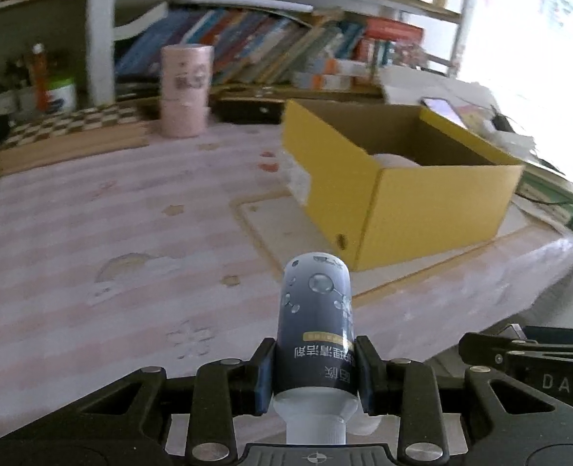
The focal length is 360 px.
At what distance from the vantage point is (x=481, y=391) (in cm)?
7.2

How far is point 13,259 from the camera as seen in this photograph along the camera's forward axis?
1.080ft

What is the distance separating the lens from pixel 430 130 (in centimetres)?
52.8

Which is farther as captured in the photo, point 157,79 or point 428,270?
point 157,79

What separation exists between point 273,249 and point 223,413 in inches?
12.39

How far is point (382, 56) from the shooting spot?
0.93 m

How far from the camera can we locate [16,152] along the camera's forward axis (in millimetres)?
473

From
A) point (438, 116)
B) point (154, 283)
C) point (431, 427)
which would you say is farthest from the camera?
point (438, 116)

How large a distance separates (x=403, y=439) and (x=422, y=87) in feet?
2.92

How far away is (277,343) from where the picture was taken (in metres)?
0.14

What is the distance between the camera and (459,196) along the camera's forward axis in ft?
1.18

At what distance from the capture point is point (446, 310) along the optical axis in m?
0.39

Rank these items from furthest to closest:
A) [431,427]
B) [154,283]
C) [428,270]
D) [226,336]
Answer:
[428,270], [154,283], [226,336], [431,427]

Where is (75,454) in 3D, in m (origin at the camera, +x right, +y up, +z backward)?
(-0.042, -0.041, -0.052)

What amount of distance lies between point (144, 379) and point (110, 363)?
20.2 centimetres

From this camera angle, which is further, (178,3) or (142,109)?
(178,3)

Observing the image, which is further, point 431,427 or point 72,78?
point 72,78

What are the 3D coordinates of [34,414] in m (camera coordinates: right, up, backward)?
(-0.195, -0.130, -0.201)

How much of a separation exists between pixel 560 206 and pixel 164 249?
650 millimetres

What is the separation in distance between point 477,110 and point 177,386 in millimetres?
912

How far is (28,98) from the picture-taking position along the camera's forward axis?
66.4cm

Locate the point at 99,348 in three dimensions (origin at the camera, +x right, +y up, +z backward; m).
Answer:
(-0.155, -0.091, -0.260)

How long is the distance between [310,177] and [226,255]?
0.14 metres
